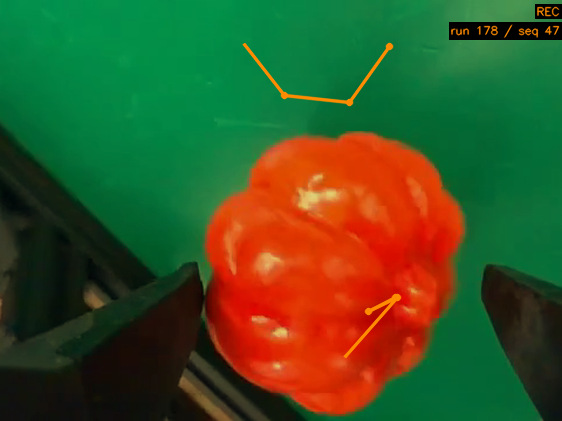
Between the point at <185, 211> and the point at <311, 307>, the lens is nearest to the point at <311, 307>.
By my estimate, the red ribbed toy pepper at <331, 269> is 8.9 centimetres from the camera.
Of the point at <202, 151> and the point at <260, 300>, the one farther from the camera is the point at <202, 151>.
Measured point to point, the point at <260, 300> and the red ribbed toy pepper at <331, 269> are 1.9 centimetres apart.
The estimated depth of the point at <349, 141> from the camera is 10.8 centimetres.
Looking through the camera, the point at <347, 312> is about 9.0 centimetres away.
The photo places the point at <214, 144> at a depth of 16.6 centimetres.
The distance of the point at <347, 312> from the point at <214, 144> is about 10.2 centimetres.
